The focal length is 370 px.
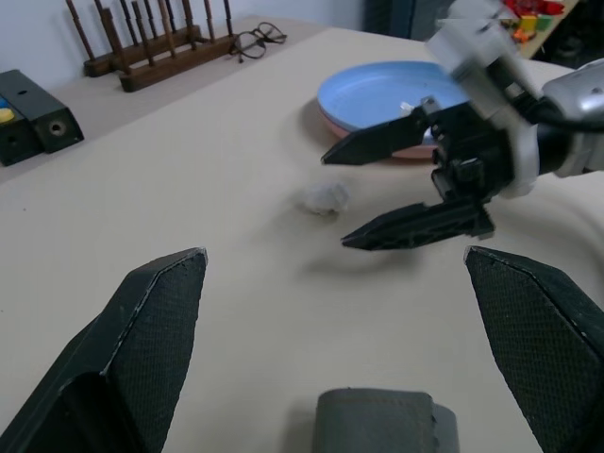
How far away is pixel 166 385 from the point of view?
0.073 m

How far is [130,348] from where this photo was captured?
0.062 metres

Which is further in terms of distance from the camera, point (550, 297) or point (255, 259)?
point (255, 259)

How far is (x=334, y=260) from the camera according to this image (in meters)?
0.262

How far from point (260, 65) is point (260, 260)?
40.2 centimetres

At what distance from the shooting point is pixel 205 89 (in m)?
0.505

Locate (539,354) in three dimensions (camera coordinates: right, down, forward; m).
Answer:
(0.046, 0.024, 0.071)

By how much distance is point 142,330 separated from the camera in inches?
2.60

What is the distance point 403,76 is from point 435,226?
309 mm

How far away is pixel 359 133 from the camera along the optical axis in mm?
272

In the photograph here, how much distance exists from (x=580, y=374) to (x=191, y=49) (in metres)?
0.634

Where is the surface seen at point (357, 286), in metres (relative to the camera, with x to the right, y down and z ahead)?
(0.036, 0.038, 0.244)

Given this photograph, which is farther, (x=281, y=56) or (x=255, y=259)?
(x=281, y=56)

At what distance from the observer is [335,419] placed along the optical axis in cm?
15.8

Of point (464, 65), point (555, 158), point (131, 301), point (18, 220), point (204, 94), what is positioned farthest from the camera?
point (204, 94)

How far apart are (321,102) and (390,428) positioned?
1.038 ft

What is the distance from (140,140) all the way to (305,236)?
0.244m

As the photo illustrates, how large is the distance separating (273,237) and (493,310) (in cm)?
20.4

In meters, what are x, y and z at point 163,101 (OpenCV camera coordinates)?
(-0.180, -0.167, 0.484)

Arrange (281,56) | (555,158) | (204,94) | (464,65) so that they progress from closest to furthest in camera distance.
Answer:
(464,65)
(555,158)
(204,94)
(281,56)

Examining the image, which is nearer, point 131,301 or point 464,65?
point 131,301

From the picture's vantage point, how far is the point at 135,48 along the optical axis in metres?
0.588

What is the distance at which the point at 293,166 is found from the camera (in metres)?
0.351
